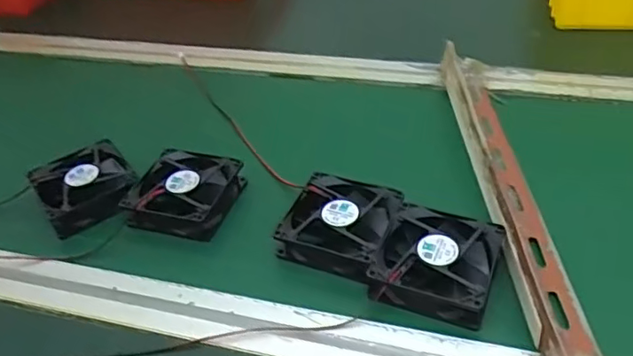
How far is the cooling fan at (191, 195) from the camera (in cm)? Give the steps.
Endpoints: (127, 224), (243, 163)
Real size ~ 11.2 cm
Size in pixels = sqrt((243 - 127)**2 + (224 - 163)**2) = 131 px
Focal length ~ 580 px
Distance = focal length * real size / size in pixels = 580 * 11.2 / 131 = 49.6 cm
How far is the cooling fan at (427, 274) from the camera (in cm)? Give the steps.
Endpoints: (374, 253), (491, 286)
Real size ~ 8.7 cm
Size in pixels = sqrt((491 - 374)**2 + (286 - 253)**2) = 122 px
Distance = focal length * real size / size in pixels = 580 * 8.7 / 122 = 41.4 cm
